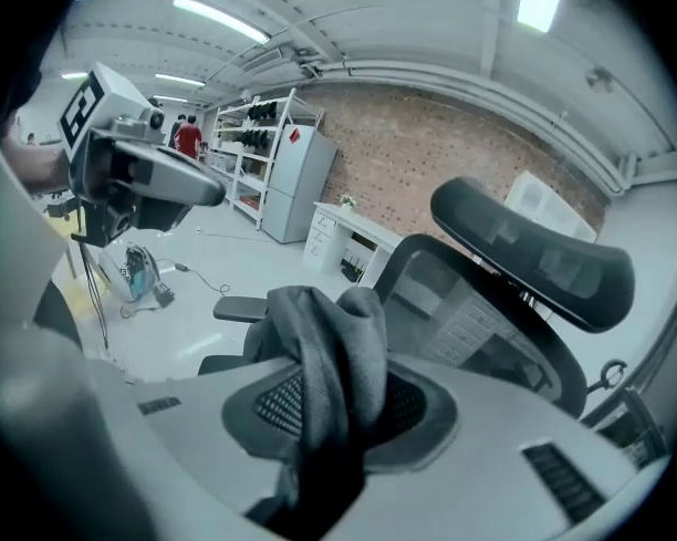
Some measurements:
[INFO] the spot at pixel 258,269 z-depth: 161.4 cm
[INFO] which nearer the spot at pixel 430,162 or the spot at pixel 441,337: the spot at pixel 441,337
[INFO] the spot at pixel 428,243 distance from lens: 39.1 cm
